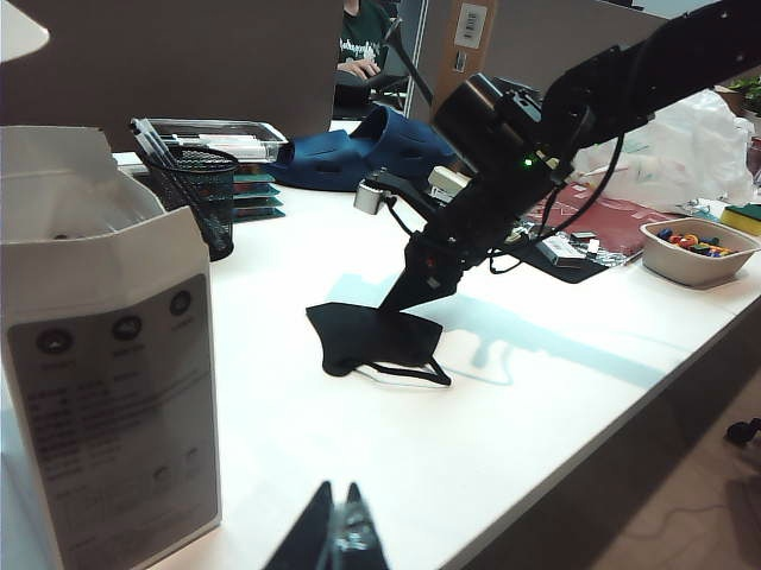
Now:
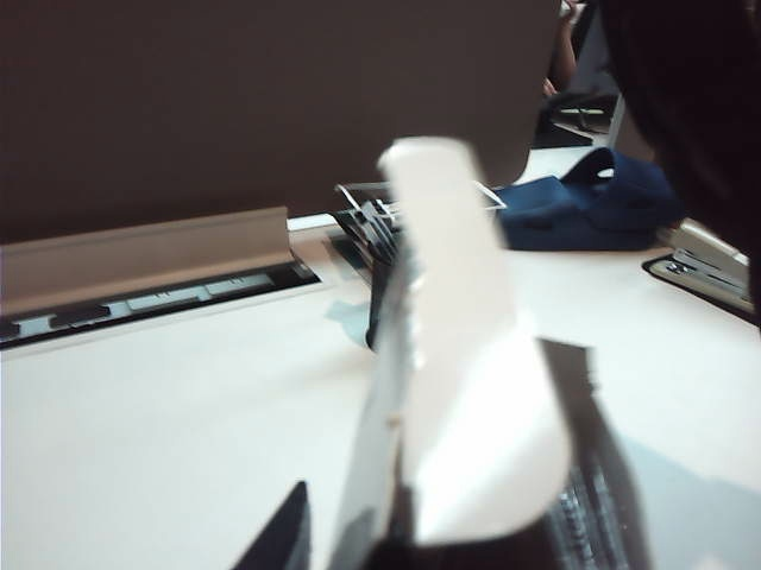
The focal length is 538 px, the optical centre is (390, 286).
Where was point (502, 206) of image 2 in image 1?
[284, 142]
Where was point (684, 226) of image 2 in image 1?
[436, 168]
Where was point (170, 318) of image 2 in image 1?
out of view
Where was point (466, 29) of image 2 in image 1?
out of view
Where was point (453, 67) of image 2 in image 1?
[249, 25]
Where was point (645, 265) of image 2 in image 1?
hidden
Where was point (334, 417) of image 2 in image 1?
hidden
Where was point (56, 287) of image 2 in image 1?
out of view
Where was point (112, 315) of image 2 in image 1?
out of view
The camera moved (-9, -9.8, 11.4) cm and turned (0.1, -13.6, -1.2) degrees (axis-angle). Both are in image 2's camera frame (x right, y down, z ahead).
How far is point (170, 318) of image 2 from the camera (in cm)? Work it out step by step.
In image 1: out of view, so can't triangulate
Depth by eye: about 52.7 cm
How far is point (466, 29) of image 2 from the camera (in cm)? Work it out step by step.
In image 1: out of view, so can't triangulate
Depth by eye: about 69.6 cm
